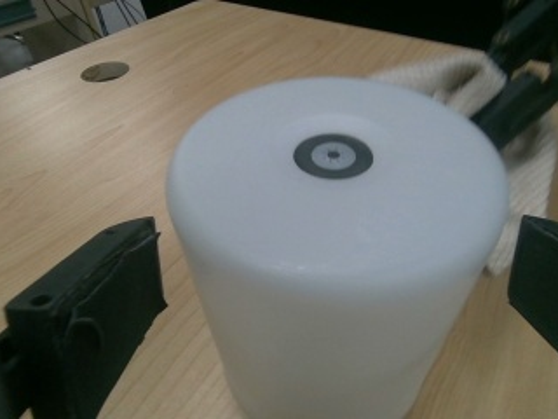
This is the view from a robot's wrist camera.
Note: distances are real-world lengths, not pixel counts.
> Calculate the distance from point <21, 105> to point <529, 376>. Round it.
About 44 centimeters apart.
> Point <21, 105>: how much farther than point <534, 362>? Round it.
Something like 19 centimeters.
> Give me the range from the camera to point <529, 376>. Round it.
The depth is 17 centimeters.
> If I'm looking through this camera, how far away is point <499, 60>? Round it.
The depth is 17 centimeters.
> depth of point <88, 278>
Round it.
Maybe 7 centimeters.
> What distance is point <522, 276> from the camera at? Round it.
Depth: 9 centimeters.
